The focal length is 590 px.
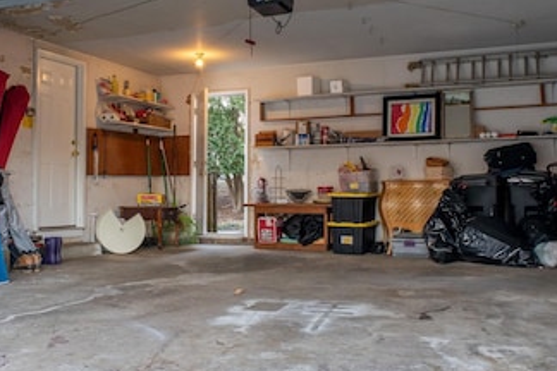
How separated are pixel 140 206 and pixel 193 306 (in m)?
4.10

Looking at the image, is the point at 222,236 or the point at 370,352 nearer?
the point at 370,352

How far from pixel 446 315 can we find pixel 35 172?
193 inches

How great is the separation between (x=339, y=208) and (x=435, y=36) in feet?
8.23

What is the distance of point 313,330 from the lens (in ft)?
11.7

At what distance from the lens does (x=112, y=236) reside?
7638 mm

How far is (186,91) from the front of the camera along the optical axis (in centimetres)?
942

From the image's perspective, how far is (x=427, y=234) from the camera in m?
7.13

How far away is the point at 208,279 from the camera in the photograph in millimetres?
5622

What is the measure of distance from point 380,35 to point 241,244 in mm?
3646

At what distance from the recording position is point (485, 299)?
4614mm

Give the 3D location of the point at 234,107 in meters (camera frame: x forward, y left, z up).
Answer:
(9.33, 0.71, 1.25)

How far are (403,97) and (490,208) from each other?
80.6 inches

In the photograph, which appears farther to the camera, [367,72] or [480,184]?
[367,72]

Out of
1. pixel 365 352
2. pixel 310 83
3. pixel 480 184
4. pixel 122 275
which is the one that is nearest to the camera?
pixel 365 352

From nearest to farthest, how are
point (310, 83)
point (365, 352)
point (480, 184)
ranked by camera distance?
point (365, 352)
point (480, 184)
point (310, 83)

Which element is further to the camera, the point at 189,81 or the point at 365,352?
the point at 189,81

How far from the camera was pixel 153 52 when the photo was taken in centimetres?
777

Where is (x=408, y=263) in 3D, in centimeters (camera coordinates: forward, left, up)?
(687, -146, -89)

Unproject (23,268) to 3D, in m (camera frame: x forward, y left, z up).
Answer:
(6.02, 2.68, -0.87)

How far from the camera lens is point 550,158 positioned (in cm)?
785

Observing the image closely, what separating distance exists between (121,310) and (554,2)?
5.23 metres

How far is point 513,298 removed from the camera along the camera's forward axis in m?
4.69
